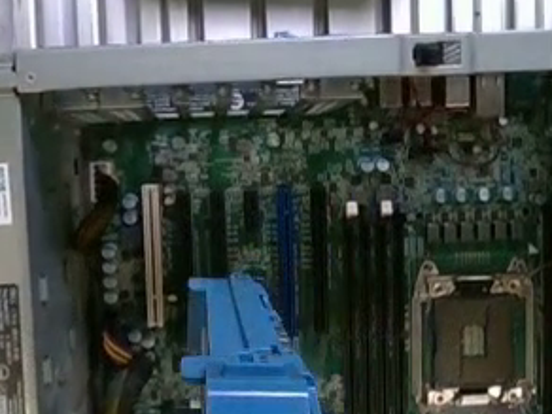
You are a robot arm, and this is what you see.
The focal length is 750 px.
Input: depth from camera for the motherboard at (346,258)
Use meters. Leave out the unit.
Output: 0.470
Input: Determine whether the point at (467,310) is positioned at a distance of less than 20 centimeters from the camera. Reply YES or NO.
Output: NO
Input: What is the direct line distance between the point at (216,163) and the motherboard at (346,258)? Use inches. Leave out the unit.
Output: 3.9
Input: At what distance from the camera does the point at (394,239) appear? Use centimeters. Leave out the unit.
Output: 47.1
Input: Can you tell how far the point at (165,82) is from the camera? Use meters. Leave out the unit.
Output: 0.304
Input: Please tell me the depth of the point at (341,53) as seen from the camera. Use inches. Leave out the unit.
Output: 12.3
